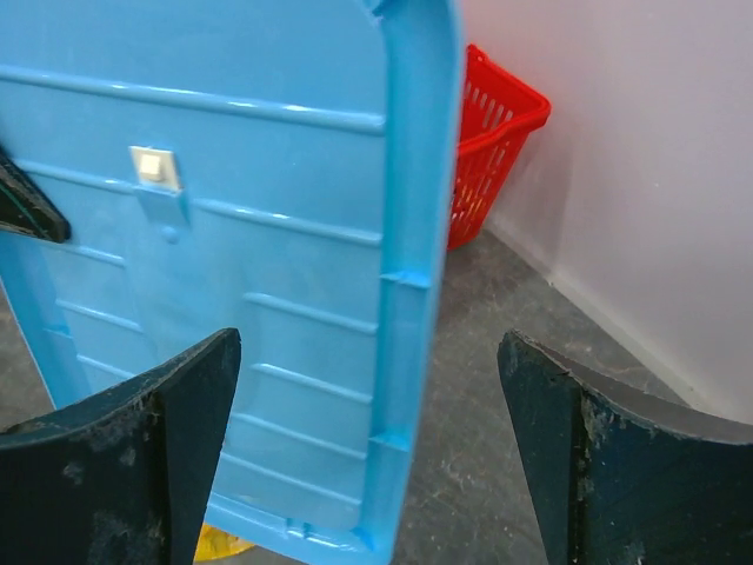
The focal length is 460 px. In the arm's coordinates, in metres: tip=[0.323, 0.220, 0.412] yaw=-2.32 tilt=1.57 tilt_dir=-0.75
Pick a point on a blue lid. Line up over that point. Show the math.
Blue lid: pixel (304, 117)
Spot straight below the gripper: (357, 460)
Offset right in the image ≈ -0.024 m
Offset up in the image ≈ 0.065 m
Image right, in the arm's axes = (cos(yaw), sin(yaw)) = (cos(-2.32), sin(-2.32)) = (-0.681, -0.732)
Image up, in the arm's axes = (-sin(yaw), cos(yaw)) = (0.732, -0.681)
Move = offset right × image right + offset up × image up = -0.024 × (-0.681, -0.732) + 0.065 × (0.732, -0.681) = (0.064, -0.027) m
New position = tip + move = (0.323, 0.220) + (0.064, -0.027) = (0.387, 0.193) m
Distance to move = √(0.064² + (-0.027)²) = 0.069 m
Already lined up (within 0.02 m)? 0.069 ≥ 0.02, so no
